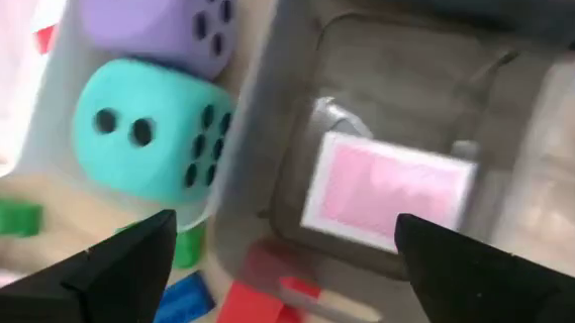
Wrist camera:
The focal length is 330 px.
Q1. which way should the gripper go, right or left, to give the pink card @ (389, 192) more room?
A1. left

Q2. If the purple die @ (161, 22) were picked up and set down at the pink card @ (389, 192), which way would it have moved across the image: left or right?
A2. right

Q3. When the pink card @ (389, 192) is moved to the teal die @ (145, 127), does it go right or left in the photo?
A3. left

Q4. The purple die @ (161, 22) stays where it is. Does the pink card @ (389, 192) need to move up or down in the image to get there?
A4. up

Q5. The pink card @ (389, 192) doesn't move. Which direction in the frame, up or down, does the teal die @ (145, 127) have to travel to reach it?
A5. down

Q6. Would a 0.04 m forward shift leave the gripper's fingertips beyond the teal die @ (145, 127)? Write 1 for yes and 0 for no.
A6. 0

